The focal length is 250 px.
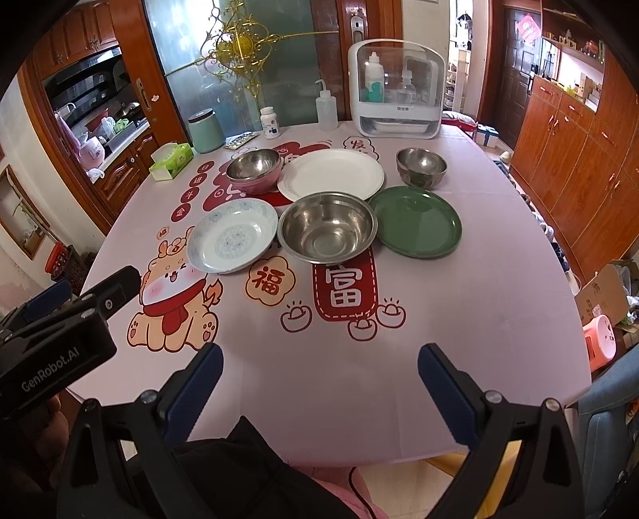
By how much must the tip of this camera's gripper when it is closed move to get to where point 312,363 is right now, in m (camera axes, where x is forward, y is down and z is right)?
(0.171, 0.077, -0.011)

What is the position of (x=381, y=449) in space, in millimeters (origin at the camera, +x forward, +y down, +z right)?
(230, 208, 73)

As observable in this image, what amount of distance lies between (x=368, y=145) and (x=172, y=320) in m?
0.620

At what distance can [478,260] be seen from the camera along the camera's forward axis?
356 millimetres

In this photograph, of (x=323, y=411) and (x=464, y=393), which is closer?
(x=464, y=393)

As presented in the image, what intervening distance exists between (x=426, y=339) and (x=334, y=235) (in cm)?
22.5

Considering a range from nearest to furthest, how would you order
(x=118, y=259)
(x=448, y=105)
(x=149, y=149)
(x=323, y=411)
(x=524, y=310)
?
(x=323, y=411), (x=524, y=310), (x=118, y=259), (x=149, y=149), (x=448, y=105)

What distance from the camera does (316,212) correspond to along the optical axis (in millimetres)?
413

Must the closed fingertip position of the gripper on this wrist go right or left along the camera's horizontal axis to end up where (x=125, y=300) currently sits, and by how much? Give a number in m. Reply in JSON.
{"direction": "left", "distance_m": 0.106}

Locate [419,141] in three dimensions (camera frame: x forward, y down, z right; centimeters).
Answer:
(59.0, -38.7, 28.6)

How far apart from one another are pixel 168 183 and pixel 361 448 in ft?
2.653

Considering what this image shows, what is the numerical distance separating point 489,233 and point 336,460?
1.503ft

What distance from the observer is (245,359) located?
310mm

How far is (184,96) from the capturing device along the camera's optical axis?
1.941 ft

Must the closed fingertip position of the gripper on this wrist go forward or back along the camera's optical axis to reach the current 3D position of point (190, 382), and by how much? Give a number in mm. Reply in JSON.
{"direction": "back", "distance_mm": 50}

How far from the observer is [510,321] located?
0.954 ft

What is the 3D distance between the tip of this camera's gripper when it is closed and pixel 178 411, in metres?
0.083

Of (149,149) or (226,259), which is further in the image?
(149,149)

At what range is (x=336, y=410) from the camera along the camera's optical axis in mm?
264

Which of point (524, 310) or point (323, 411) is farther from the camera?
point (524, 310)

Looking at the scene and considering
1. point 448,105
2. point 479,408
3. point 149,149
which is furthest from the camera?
point 448,105

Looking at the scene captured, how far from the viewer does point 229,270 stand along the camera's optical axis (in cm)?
37.1

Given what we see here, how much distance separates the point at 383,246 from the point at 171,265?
0.400 meters

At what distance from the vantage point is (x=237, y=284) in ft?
1.242

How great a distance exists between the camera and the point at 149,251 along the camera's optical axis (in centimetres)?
45.1

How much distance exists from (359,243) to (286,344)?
0.192 m

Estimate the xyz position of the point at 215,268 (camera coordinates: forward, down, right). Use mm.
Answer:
(392, -11, -181)
